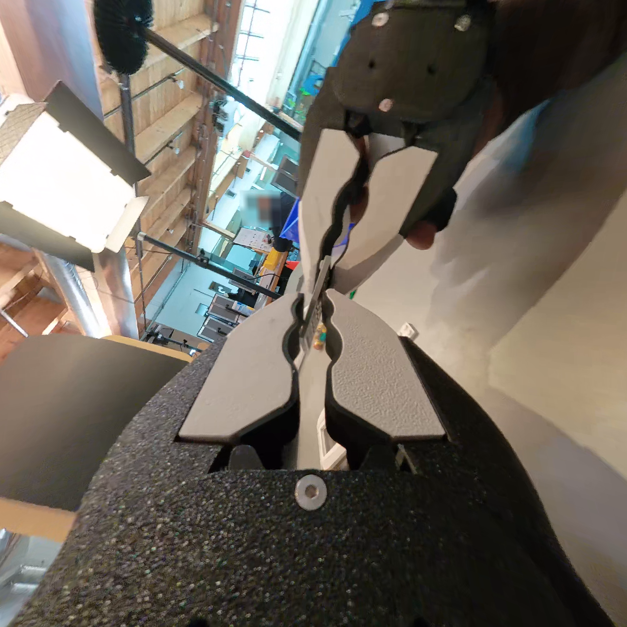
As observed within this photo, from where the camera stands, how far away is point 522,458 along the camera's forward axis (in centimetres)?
11.7

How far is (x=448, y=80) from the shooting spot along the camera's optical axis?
0.395ft

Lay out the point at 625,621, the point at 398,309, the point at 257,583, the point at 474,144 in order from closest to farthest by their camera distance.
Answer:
the point at 257,583, the point at 625,621, the point at 474,144, the point at 398,309

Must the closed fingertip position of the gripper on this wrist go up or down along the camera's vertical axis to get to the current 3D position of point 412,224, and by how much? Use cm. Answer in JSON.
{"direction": "up", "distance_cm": 3.5}

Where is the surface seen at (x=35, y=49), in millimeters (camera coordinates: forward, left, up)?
(1651, 1746, 1660)

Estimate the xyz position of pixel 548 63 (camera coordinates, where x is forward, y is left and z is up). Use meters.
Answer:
(0.150, -0.133, 0.142)

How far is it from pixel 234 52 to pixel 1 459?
22.480 feet

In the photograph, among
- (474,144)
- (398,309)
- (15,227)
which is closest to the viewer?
(474,144)

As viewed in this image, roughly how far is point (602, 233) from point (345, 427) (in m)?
0.157

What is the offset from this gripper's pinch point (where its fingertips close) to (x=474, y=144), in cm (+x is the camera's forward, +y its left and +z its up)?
(-2.3, -7.5, 6.8)

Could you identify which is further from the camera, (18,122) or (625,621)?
(18,122)

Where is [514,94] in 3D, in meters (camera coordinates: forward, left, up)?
(0.157, -0.120, 0.131)

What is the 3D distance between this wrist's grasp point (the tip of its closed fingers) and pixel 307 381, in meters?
0.257

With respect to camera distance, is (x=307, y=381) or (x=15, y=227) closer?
(x=307, y=381)

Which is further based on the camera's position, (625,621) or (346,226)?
(346,226)

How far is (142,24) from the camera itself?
3.823 feet

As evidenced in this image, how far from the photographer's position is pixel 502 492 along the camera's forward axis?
5.3 cm

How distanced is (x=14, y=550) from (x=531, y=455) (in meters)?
7.527

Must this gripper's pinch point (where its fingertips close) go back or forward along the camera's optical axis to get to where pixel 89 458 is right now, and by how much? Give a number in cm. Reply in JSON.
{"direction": "forward", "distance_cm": 32.1}

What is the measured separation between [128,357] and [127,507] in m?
0.632

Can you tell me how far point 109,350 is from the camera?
0.569 meters

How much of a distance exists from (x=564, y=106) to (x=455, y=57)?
0.119m

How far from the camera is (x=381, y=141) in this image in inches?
6.13

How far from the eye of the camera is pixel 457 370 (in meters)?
0.166

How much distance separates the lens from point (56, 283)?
9.659 feet

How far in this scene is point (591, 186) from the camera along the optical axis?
0.139m

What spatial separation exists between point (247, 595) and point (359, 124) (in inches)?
7.03
